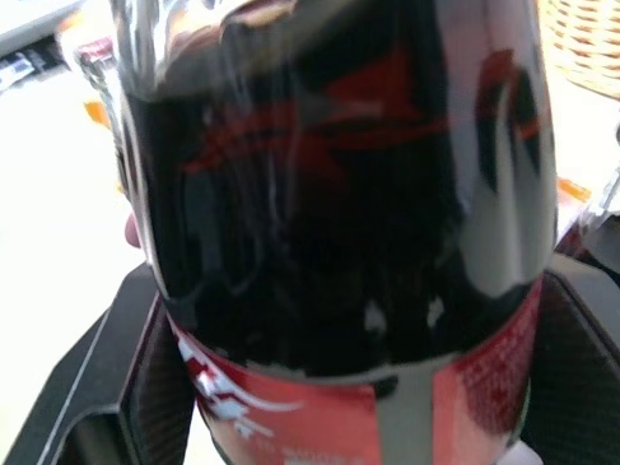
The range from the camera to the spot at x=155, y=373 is 6.3 cm.
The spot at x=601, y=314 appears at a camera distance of 6.8 cm.
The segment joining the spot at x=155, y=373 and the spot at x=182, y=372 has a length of 0.8 cm.
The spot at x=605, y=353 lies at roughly 6.4 cm from the camera.
